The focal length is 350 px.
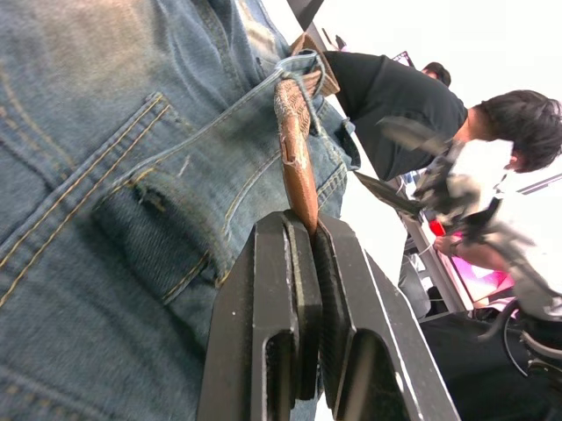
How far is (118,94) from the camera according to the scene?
16.1 centimetres

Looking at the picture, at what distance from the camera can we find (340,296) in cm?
6.3

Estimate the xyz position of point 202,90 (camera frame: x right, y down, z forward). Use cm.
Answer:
(-5.1, -7.8, 22.6)

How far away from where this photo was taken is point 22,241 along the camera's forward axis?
102 mm

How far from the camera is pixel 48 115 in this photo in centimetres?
12.7

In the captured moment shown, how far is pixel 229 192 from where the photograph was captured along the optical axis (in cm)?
19.1

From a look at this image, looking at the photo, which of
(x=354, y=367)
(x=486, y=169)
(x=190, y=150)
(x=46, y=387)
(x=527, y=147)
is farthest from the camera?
(x=527, y=147)

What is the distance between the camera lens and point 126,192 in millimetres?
120

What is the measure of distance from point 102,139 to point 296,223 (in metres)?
0.106

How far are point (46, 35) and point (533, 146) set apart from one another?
109.2 centimetres

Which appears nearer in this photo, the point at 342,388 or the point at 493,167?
the point at 342,388

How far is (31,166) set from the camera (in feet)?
0.373

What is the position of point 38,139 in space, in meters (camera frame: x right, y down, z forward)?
(-0.085, -0.025, 0.120)

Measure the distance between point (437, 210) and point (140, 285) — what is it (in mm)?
264

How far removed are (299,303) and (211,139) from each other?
157mm

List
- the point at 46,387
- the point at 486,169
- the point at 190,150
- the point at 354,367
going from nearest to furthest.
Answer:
1. the point at 354,367
2. the point at 46,387
3. the point at 190,150
4. the point at 486,169

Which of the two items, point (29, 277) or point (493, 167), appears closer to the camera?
point (29, 277)

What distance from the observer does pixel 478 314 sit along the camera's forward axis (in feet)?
2.584

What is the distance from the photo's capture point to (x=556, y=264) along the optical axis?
12.11 inches

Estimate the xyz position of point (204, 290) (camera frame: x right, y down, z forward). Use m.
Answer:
(-0.028, 0.030, 0.129)

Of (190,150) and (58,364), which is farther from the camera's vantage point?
(190,150)

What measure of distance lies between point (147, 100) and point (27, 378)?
13.3 cm

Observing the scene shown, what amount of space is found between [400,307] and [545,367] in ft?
1.480
